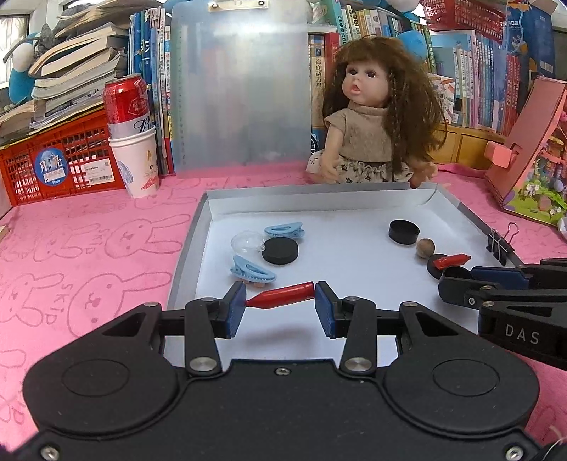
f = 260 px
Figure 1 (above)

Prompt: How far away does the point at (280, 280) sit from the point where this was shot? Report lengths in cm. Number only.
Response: 21.6

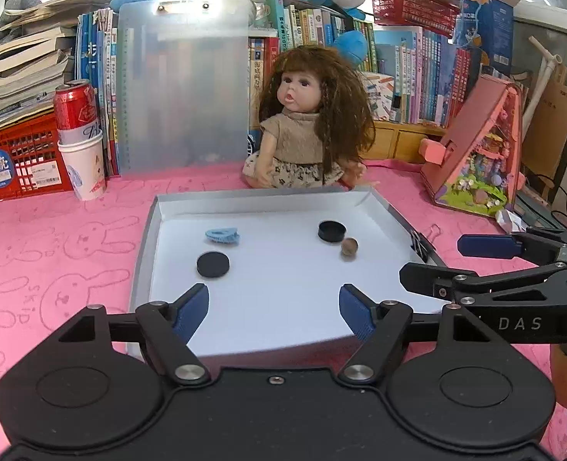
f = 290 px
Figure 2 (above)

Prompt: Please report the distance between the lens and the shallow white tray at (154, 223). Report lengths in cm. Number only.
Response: 31.1

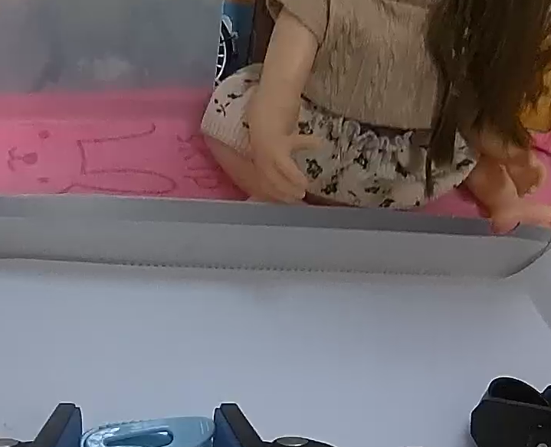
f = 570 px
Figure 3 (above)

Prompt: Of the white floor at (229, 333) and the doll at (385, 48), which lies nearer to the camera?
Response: white floor

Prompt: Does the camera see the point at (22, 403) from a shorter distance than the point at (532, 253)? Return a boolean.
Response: true

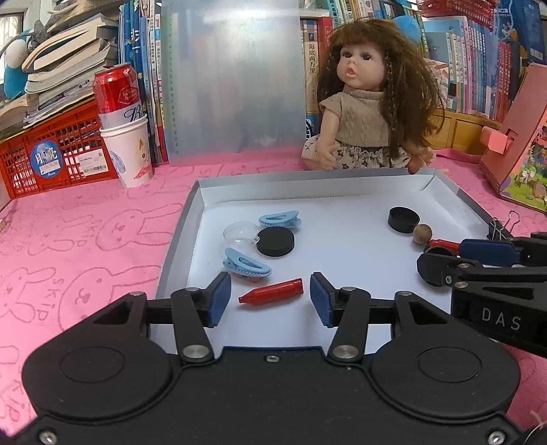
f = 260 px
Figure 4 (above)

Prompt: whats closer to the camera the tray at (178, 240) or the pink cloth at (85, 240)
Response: tray

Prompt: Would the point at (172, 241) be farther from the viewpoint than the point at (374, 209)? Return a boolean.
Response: false

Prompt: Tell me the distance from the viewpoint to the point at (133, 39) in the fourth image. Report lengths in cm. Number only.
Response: 28.4

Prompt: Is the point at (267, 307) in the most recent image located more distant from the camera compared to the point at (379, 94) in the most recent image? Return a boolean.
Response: false

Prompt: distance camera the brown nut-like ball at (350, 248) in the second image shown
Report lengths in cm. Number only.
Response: 31.6

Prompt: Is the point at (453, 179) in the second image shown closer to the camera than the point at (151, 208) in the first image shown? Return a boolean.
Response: false

